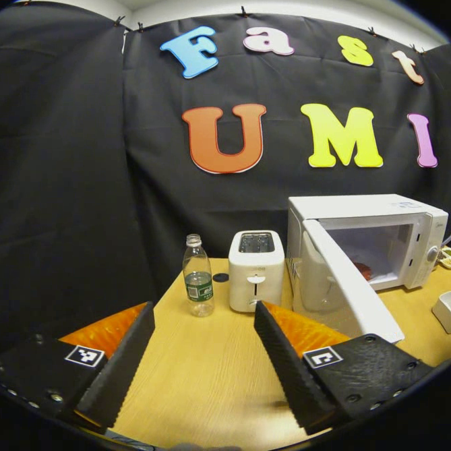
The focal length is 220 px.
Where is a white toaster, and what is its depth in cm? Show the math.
Position in the image: (255, 269)
Opposite edges: (229, 272), (285, 271)
Size in pixels = √((285 - 229)² + (272 - 271)²) = 56 px
True size ≈ 11.0 cm
Depth = focal length × true size / size in pixels = 220 × 11.0 / 56 = 43.2 cm
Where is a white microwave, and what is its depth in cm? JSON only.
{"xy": [392, 212], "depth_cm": 34.0}
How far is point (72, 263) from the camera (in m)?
0.575
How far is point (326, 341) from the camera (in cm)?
7.9
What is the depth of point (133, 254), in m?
0.756
